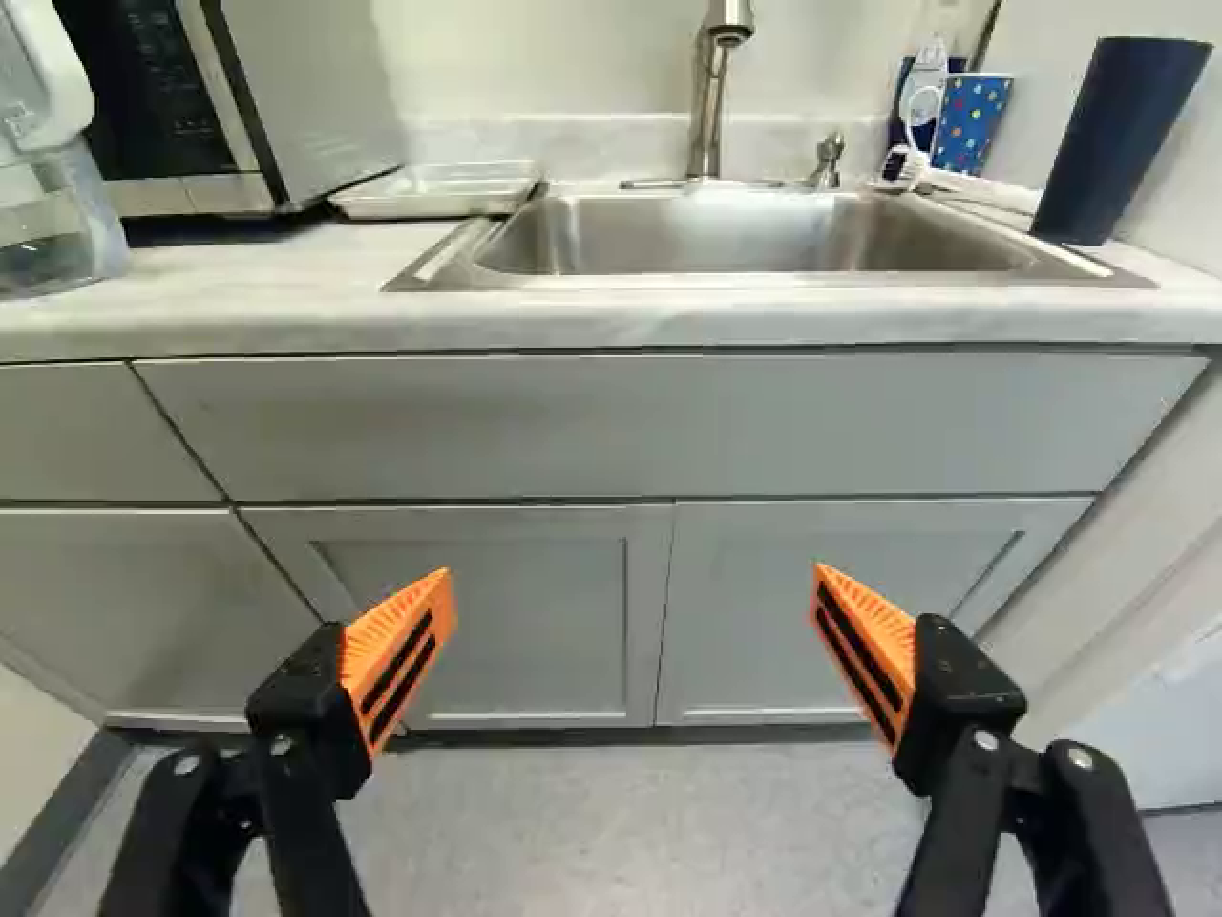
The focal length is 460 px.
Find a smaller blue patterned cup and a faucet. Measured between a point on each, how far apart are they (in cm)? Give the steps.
Smaller blue patterned cup: at (974, 100), depth: about 60.2 cm
Faucet: at (728, 27), depth: about 45.4 cm
Offset in the image plane: about 37.5 cm
Depth offset = 60.2 - 45.4 = 14.8 cm
Distance = sqrt(offset in the image plane^2 + depth offset^2) = sqrt(37.5^2 + 14.8^2) = 40.3 cm
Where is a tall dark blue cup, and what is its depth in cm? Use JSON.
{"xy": [1131, 119], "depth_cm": 38.2}
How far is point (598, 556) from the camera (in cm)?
51.7
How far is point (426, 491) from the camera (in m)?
0.450
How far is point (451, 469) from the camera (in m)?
0.432
